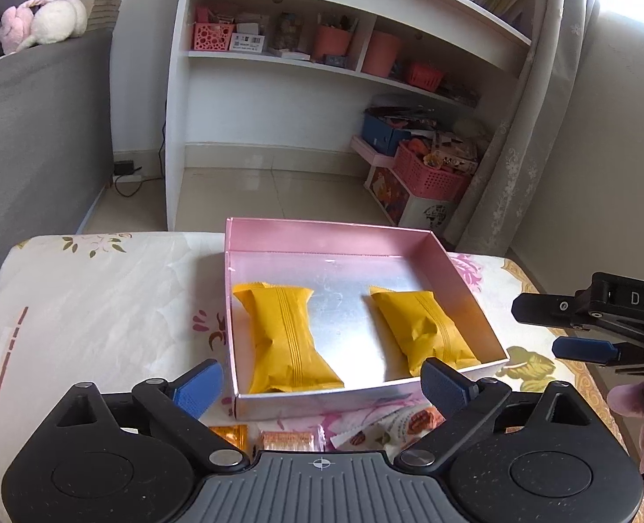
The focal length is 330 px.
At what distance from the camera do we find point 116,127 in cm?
85.5

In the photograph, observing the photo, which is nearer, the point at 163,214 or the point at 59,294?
the point at 59,294

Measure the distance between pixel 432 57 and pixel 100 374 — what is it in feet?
4.19

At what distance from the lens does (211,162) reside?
3.671ft

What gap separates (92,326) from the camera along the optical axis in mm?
242

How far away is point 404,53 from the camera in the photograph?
0.93 meters

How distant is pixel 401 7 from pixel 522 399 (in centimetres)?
77.1

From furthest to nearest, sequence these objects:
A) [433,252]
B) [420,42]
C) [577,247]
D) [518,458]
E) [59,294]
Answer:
1. [420,42]
2. [577,247]
3. [433,252]
4. [59,294]
5. [518,458]

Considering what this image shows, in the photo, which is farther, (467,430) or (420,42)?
(420,42)

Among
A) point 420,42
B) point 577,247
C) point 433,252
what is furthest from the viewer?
point 420,42

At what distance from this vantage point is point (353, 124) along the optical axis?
3.851 ft

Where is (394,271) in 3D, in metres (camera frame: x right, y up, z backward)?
(0.089, -0.012, -0.397)

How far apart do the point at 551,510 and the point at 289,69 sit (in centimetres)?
116.7

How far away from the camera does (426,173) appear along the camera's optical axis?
2.982 feet

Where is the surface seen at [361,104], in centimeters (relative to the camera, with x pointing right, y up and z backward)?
(14.3, 58.6, -111.7)

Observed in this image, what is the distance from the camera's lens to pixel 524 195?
84.4cm

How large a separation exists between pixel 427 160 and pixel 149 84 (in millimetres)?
889

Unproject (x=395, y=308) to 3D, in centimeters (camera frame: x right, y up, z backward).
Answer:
(7.2, -4.6, -31.4)

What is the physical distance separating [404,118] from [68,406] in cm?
114.4

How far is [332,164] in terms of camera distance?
4.142 feet

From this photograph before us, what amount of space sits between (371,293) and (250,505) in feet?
1.00

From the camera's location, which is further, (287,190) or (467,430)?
(287,190)

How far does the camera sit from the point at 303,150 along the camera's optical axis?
1.20m
